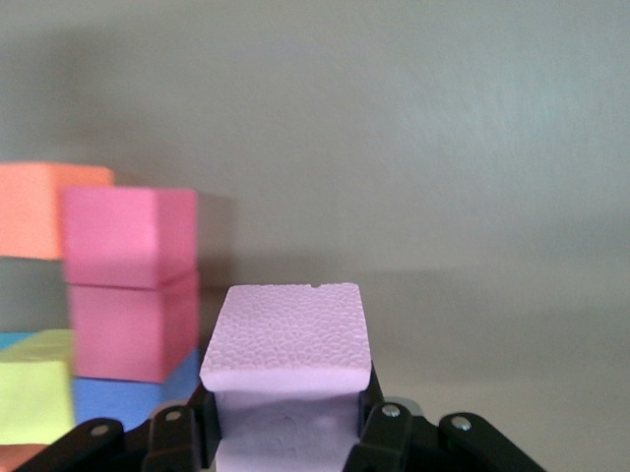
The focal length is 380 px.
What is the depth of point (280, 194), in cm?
27.6
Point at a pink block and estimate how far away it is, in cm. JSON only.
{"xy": [130, 236], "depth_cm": 22.3}
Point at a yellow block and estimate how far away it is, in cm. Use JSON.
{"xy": [35, 366], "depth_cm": 23.6}
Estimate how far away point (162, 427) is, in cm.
10.8
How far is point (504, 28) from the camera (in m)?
0.248
